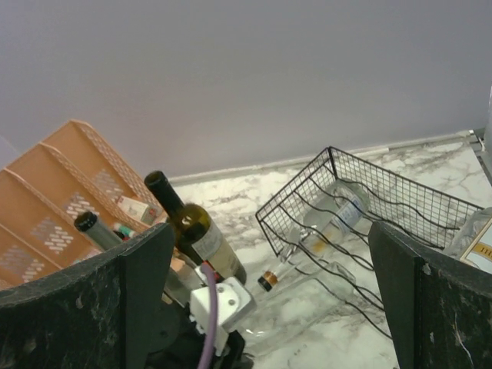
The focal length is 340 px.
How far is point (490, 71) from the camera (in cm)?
67.5
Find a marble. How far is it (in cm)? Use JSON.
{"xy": [342, 342], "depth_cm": 52.5}
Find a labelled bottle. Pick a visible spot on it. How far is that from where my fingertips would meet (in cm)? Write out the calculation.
Where the fingertips would meet: at (272, 229), depth ~ 14.9 cm
Labelled bottle: at (340, 209), depth ~ 59.9 cm
Forward = object depth - fingertip depth = 59.9 - 14.9 = 45.0 cm
Right of the fingertips ~ 10.6 cm
Down from the fingertips ~ 2.2 cm
Straight-line distance = sqrt(forward**2 + right**2 + down**2) = sqrt(45.0**2 + 10.6**2 + 2.2**2) = 46.3 cm
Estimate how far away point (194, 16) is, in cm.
62.6
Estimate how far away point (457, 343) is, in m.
0.076
